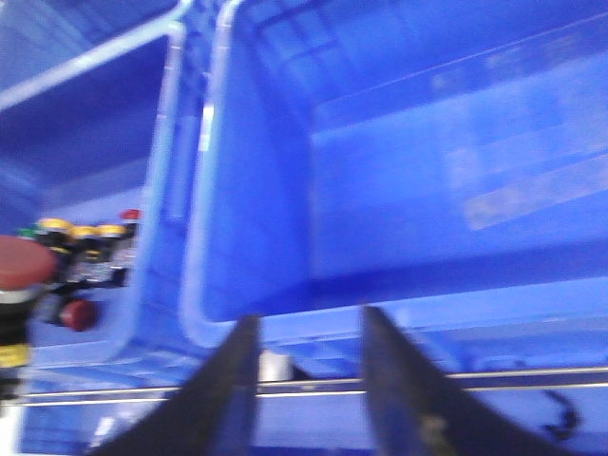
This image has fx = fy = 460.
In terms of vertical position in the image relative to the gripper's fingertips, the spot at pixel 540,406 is further down.
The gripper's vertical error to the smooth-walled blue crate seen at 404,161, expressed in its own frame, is 37 mm down.
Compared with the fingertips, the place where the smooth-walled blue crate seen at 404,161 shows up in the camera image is higher.
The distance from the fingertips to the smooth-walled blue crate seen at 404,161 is 363 mm.
